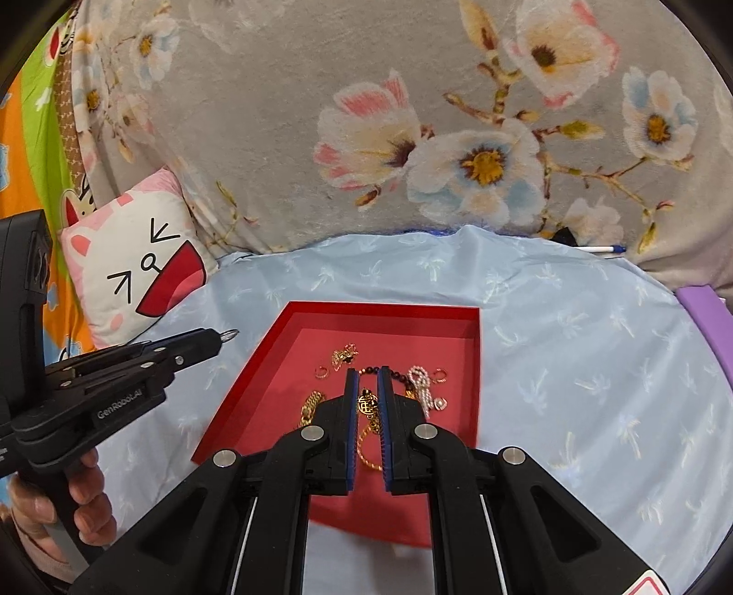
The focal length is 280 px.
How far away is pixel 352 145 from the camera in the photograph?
14.92 inches

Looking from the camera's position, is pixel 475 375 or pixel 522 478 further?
pixel 475 375

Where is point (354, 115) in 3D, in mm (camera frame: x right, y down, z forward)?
(-20, -275, 338)

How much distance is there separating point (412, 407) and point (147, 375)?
11.3cm

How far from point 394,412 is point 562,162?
0.425 meters

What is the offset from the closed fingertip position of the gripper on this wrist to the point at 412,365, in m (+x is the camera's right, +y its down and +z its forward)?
(0.048, 0.028, 0.182)

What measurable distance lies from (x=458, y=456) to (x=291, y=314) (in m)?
0.334

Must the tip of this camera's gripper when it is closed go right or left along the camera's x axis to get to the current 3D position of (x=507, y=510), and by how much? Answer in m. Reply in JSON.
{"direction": "right", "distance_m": 0.032}

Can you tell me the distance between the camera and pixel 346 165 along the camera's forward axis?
0.410 m

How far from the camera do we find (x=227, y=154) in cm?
42.0

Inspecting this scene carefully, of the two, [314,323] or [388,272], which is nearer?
[314,323]

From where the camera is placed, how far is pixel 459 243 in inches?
16.59

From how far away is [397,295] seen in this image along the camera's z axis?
390 mm

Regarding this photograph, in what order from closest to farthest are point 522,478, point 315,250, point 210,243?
1. point 522,478
2. point 315,250
3. point 210,243

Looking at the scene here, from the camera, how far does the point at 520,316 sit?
1.047 feet

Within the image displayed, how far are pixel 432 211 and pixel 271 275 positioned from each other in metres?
0.305

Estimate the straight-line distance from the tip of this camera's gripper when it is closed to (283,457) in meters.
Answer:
0.070

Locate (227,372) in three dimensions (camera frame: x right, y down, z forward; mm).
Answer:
(-195, 90, 353)

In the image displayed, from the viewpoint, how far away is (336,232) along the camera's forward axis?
52.9cm

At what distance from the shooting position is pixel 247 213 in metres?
0.524

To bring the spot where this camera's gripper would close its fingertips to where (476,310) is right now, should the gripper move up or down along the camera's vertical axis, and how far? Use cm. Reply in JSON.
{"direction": "up", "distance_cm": 3.4}

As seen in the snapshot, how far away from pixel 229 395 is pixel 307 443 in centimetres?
23.7

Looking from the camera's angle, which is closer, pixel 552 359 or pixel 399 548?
pixel 399 548

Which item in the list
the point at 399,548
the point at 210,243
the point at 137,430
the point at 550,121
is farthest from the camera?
the point at 210,243

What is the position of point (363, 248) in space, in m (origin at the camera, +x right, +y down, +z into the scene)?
(-0.008, -0.105, 0.493)

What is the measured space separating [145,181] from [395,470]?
2.528 ft

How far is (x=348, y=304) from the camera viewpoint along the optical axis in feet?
1.127
